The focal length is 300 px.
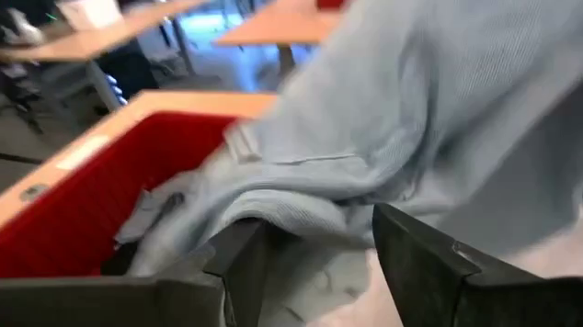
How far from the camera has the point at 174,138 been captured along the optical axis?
2.476 ft

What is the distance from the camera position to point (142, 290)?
35 mm

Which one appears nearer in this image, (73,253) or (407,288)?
(407,288)

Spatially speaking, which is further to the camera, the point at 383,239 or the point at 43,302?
the point at 383,239

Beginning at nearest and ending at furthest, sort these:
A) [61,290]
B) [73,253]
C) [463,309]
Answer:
[61,290]
[463,309]
[73,253]

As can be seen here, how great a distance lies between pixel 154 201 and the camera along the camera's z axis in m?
0.704

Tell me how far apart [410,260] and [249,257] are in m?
0.042

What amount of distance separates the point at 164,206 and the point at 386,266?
2.212 ft

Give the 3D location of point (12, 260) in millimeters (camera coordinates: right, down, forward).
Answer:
(-443, 154, 471)

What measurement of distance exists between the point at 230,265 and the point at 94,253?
2.240 ft

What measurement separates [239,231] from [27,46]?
341.0 centimetres

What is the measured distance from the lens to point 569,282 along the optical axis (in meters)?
0.037

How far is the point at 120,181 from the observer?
0.662 m

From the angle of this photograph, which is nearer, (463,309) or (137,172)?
(463,309)

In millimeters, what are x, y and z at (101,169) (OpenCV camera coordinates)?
(-393, 13, 615)

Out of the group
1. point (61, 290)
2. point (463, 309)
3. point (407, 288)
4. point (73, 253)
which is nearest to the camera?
point (61, 290)

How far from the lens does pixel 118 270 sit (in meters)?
0.584

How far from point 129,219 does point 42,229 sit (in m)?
0.177

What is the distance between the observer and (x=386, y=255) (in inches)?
3.62

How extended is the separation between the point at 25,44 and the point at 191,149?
2.805 meters

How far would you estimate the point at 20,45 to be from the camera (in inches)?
98.53

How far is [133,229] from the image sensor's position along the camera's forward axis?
65.5 centimetres

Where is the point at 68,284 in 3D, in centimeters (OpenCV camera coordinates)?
(-2.7, 1.5, 3.5)
